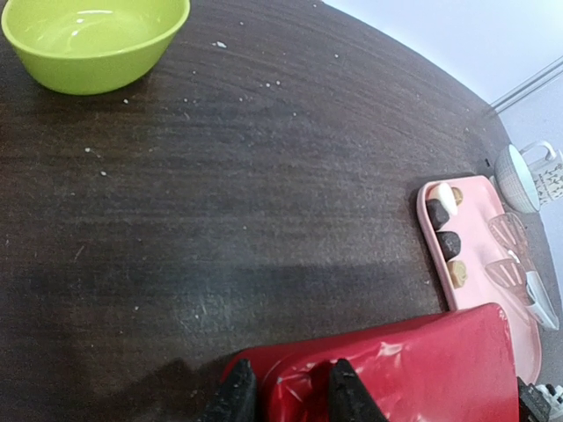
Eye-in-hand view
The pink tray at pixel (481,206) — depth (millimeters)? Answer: 337
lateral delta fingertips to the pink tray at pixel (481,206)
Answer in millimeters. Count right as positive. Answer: 251
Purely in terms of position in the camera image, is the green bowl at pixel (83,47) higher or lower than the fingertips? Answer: higher
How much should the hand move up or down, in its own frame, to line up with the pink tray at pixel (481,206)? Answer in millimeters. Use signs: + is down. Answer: 35
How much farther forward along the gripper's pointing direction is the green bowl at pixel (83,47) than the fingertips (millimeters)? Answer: 115
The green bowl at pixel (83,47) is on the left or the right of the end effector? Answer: left
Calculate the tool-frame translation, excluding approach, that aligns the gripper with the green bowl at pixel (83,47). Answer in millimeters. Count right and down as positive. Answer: (-142, -134)
